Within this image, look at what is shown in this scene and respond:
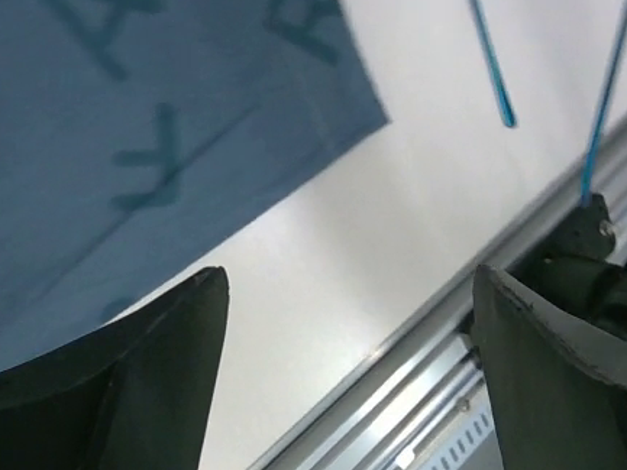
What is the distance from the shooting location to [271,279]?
0.365 metres

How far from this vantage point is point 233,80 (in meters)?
0.323

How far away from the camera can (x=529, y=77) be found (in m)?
0.450

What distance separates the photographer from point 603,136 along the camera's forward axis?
0.521 metres

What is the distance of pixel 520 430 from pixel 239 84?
0.866 feet

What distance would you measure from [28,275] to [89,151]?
2.73 inches

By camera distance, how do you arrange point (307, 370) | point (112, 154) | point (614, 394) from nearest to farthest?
point (614, 394) < point (112, 154) < point (307, 370)

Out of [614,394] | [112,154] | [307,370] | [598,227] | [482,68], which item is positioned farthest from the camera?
[598,227]

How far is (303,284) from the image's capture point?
1.241ft

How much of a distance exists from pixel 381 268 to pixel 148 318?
0.312 meters

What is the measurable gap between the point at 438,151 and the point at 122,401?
0.361 m

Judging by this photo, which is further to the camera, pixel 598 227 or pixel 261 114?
pixel 598 227

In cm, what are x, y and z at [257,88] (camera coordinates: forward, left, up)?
(33.1, 3.3, 8.6)

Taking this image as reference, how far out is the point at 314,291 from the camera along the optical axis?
1.262 feet

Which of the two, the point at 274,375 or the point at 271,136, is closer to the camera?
the point at 271,136

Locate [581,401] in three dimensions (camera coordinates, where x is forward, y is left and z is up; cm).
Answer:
(7.9, -3.8, -2.4)

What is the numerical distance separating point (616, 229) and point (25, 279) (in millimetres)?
516

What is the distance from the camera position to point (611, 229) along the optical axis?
0.532 m

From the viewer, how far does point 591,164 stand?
511mm

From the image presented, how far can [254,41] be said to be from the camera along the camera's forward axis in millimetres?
324

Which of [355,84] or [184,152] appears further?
[355,84]

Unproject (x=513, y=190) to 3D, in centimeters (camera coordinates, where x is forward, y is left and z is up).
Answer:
(46.8, -16.9, 3.8)

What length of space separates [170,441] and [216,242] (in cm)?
23.5
